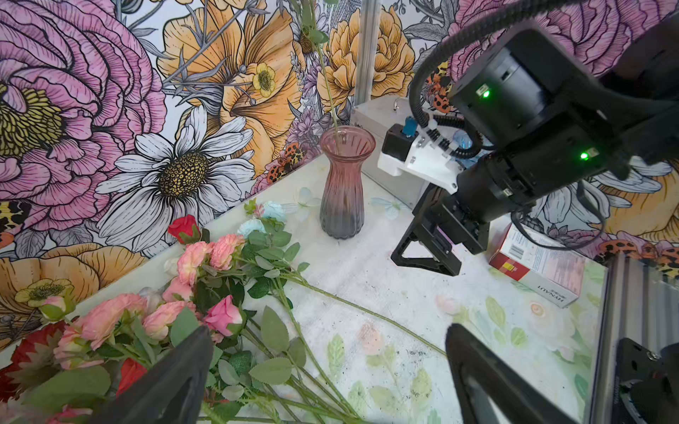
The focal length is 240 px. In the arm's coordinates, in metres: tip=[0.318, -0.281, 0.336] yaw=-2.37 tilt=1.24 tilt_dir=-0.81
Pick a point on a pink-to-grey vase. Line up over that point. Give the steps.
Pink-to-grey vase: at (343, 183)
Spot straight below the gripper: (327, 418)
Error right in the picture ≈ 0.025 m
Error up in the picture ≈ 0.309 m
Picture right, in the arm's axes = (cos(yaw), sin(yaw)) = (cos(-2.37), sin(-2.37)) = (-0.717, -0.697)
Picture up, in the arm's axes = (-sin(yaw), cos(yaw)) = (0.697, -0.717)
Move = error right × picture right + error up × picture up = 0.025 × (-0.717, -0.697) + 0.309 × (0.697, -0.717) = (0.197, -0.239) m
New position = tip + move = (0.318, -0.281) + (0.197, -0.239) = (0.515, -0.520) m
Length of the move = √(0.197² + (-0.239)²) = 0.310 m
Lined up before the move (within 0.02 m)? 0.310 ≥ 0.02, so no
